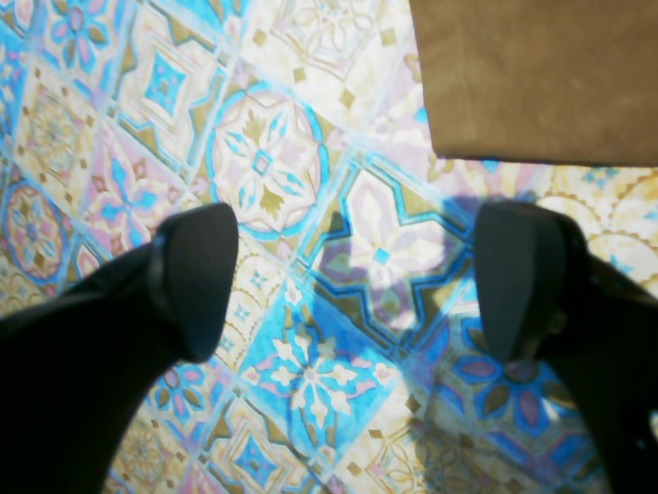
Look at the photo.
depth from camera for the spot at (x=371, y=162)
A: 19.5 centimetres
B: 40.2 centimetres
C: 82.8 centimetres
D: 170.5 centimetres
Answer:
A
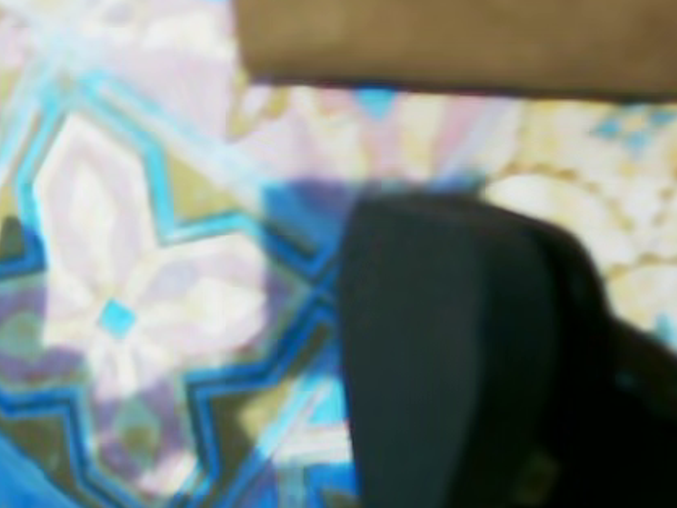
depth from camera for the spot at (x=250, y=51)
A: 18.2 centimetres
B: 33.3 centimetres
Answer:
A
